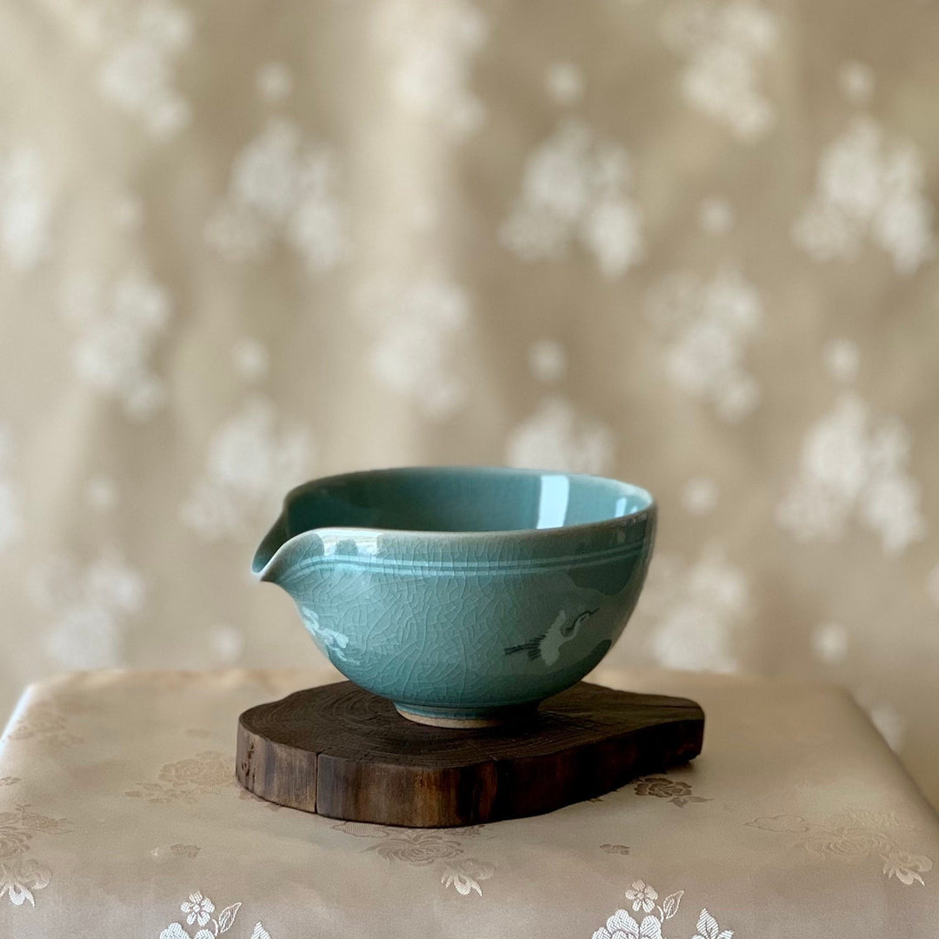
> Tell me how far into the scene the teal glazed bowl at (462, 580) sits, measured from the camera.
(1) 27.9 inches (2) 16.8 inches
1
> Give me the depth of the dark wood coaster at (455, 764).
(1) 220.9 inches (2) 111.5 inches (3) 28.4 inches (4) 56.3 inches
3
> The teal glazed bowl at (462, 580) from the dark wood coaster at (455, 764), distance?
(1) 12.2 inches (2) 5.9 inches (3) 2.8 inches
3
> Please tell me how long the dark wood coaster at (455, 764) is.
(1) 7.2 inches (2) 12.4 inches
1
